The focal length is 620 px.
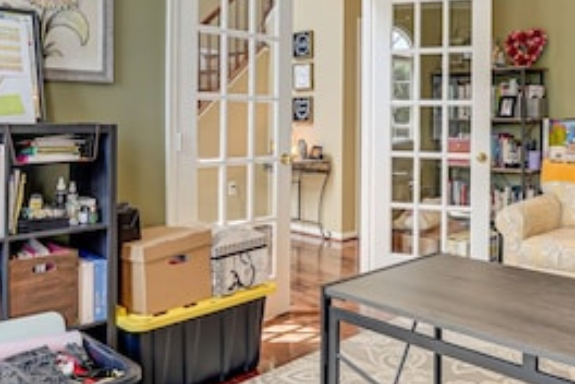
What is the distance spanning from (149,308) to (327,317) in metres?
1.20

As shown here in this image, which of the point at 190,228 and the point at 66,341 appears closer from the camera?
the point at 66,341

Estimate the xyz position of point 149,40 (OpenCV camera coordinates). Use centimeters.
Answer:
(-65, -73, 295)

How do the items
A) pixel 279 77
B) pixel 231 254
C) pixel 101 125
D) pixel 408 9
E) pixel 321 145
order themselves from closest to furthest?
pixel 101 125 → pixel 231 254 → pixel 279 77 → pixel 408 9 → pixel 321 145

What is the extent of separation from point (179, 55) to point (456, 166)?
7.09ft

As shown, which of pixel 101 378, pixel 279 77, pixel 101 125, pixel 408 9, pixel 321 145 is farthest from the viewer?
pixel 321 145

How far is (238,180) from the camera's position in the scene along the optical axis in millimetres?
3446

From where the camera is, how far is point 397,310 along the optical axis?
140cm

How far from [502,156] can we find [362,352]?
2130 millimetres

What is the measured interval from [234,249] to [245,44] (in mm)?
1180

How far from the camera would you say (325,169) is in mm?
6060

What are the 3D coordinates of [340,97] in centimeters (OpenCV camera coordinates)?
(54, -95, 596)

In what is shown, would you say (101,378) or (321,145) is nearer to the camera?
(101,378)

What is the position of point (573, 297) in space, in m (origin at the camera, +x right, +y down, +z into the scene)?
(0.69, 0.25, 1.45)

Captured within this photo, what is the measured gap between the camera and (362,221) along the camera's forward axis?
4492 mm

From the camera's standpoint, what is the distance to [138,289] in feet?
8.41

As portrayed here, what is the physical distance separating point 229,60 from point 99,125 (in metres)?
1.07

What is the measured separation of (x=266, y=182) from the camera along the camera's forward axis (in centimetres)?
360

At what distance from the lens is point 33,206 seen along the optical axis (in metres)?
2.36

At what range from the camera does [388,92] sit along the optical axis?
14.2 ft

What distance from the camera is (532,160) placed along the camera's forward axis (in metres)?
4.38

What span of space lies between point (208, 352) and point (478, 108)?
241 cm

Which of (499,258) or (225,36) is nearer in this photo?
(225,36)
